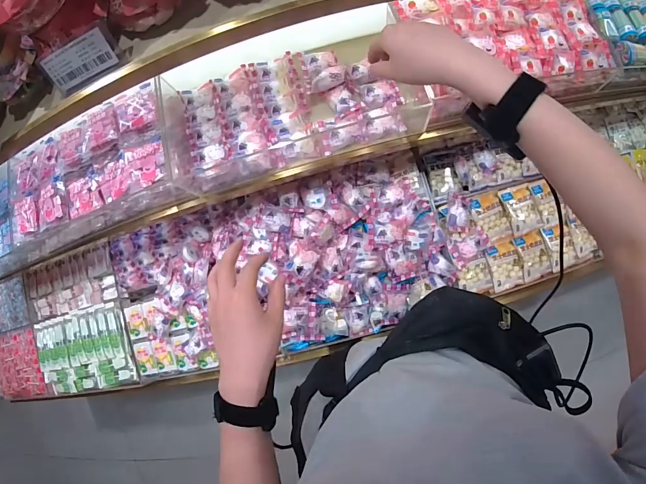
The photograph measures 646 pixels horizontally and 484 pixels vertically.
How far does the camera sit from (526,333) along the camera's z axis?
396 mm

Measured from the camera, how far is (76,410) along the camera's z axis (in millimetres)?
1439

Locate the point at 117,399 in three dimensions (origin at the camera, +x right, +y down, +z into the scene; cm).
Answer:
(-87.0, 66.4, 138.9)

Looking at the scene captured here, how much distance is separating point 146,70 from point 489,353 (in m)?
0.476

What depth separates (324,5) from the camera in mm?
361

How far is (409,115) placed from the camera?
1.726ft

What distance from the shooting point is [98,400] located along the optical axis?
1.406 metres

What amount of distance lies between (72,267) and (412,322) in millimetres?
751

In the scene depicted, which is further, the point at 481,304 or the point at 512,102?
the point at 481,304

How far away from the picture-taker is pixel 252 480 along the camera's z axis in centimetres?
31.5

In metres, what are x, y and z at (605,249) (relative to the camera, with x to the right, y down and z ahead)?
(0.217, 0.005, 0.244)

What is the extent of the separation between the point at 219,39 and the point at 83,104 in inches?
7.10

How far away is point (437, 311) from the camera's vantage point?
41.9 cm

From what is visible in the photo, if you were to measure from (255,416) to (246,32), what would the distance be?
0.381 metres

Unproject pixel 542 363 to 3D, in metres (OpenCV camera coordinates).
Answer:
(0.244, 0.135, 0.370)

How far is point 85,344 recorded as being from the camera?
717mm

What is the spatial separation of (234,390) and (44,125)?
0.386 metres

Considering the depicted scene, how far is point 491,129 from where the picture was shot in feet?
0.903

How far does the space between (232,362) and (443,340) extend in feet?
0.690
